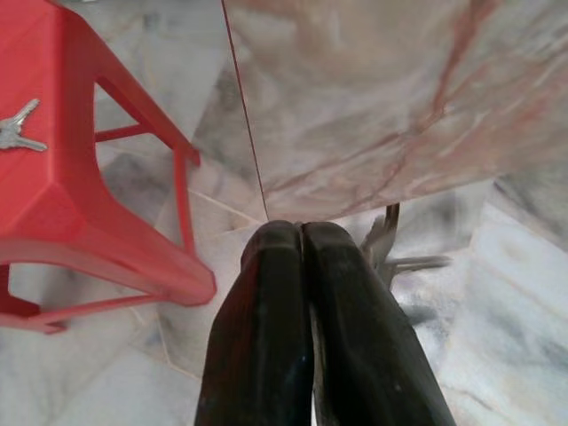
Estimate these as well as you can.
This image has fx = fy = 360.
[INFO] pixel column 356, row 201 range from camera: 39.8 cm
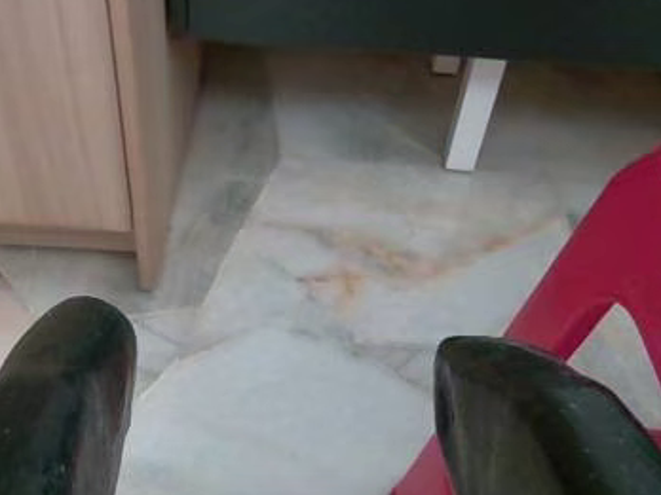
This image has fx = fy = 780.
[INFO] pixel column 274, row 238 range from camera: 91.9 cm
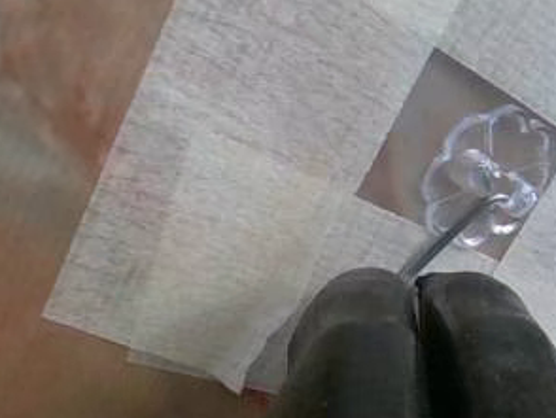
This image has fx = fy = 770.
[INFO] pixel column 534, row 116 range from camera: 11.7 cm
